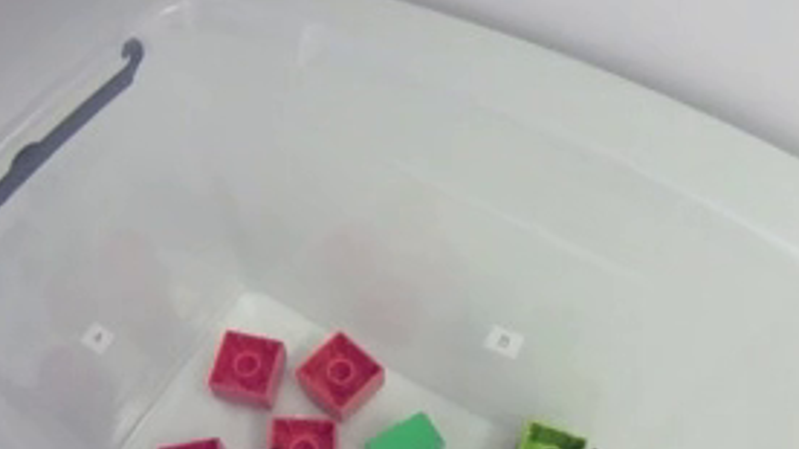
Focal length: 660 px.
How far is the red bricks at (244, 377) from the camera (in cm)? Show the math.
Physical span ≈ 3.8 cm
Edge pixels: (237, 404), (257, 334)
Span in pixels = √((257 − 237)² + (404 − 334)²) = 73 px
Distance = focal length × physical span ÷ span in pixels = 660 × 3.8 ÷ 73 = 34.4 cm
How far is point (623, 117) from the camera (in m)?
0.472
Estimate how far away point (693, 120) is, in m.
0.481
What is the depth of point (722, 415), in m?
0.233
